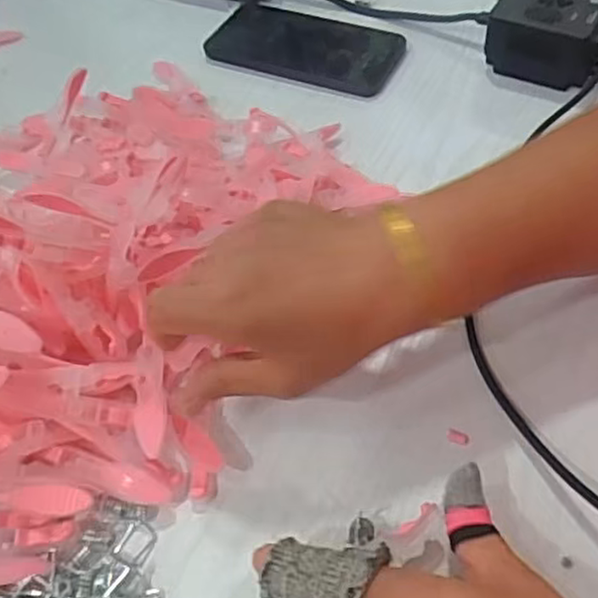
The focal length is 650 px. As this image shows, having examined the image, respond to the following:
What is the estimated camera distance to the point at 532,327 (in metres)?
0.353

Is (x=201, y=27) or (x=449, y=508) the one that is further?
(x=201, y=27)

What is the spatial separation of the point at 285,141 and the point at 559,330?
219 millimetres

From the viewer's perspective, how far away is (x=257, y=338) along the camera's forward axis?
0.276m

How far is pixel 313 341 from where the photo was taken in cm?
27.4

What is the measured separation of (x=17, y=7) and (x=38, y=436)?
0.480 meters

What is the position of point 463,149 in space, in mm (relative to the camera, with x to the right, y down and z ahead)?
(116, -106, 443)

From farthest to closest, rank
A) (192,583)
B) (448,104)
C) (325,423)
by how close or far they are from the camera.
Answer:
(448,104) → (325,423) → (192,583)

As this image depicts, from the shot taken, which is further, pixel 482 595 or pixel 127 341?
pixel 127 341

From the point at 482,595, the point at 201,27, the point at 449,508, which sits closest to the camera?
the point at 482,595

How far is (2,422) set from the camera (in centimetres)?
32.8

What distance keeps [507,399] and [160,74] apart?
37.9 cm

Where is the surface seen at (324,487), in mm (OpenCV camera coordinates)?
(13, 89, 325)

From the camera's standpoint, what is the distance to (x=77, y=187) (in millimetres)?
439

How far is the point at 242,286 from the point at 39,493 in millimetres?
138

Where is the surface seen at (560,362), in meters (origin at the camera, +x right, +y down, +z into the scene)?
(0.139, 0.033, 0.341)

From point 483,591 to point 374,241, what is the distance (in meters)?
0.138

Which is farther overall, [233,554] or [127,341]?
[127,341]

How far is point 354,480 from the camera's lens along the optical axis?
0.324 m

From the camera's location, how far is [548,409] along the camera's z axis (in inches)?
12.89

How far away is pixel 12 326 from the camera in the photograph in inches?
12.39

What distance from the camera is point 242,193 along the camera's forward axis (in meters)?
0.399
